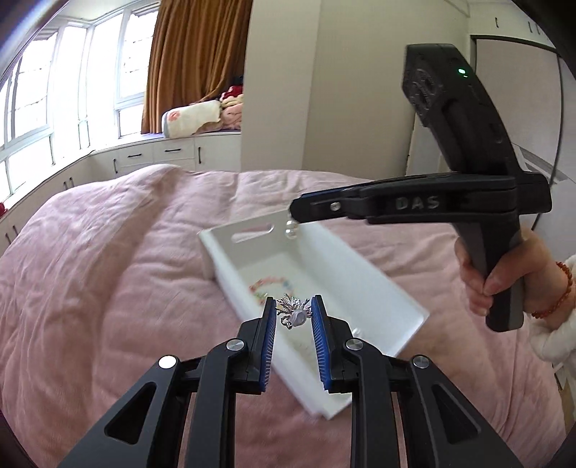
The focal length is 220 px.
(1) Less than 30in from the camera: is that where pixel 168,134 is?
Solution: No
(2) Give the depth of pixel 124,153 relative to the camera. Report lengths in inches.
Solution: 51.4in
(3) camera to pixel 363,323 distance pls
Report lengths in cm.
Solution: 32.3cm
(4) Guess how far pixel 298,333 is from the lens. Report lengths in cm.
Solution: 31.1cm
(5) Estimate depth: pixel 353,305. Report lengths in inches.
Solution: 13.2in
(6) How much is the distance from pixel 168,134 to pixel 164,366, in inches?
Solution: 68.2in
